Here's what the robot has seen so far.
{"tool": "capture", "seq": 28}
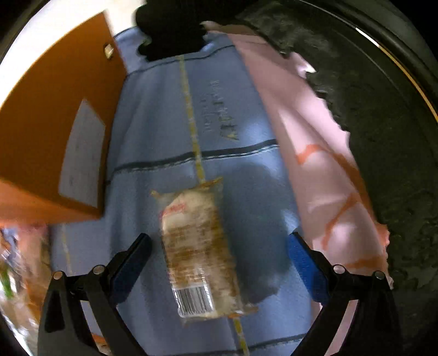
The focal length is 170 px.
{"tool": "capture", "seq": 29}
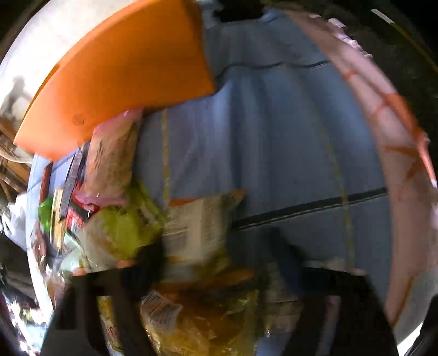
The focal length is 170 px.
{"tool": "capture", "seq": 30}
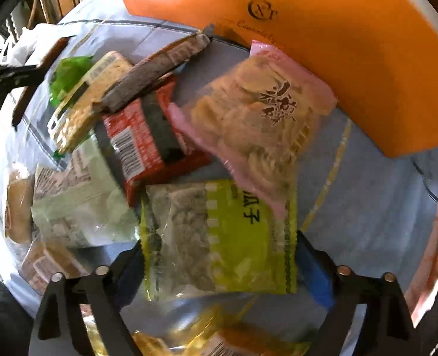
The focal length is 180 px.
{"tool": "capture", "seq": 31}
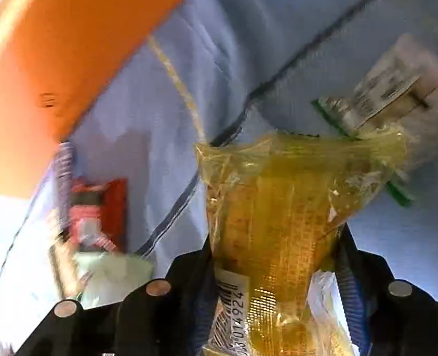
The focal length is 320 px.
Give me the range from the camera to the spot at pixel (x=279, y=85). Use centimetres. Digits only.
21.6

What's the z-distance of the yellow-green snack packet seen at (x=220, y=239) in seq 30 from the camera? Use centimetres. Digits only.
10.1

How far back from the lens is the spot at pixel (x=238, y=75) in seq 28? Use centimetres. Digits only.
18.3

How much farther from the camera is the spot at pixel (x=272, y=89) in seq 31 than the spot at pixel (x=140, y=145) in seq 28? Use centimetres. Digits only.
7.8

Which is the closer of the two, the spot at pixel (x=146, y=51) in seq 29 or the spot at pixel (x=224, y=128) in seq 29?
spot at pixel (x=146, y=51) in seq 29

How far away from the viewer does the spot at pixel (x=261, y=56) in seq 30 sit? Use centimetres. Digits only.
10.1

